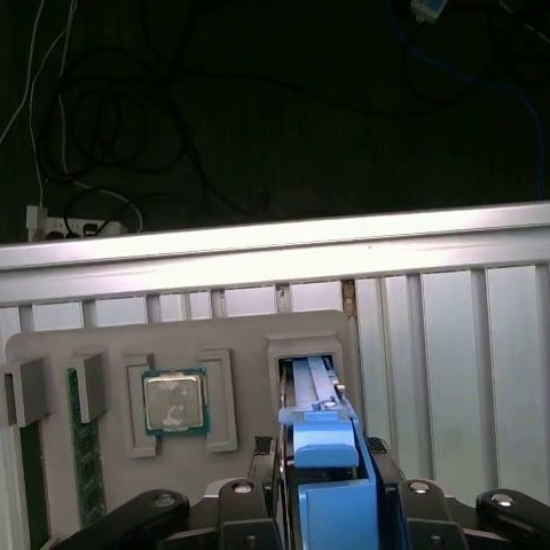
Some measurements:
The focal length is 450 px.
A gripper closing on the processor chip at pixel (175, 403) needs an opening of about 3.5 cm.
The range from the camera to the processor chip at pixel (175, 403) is 25.8 cm.
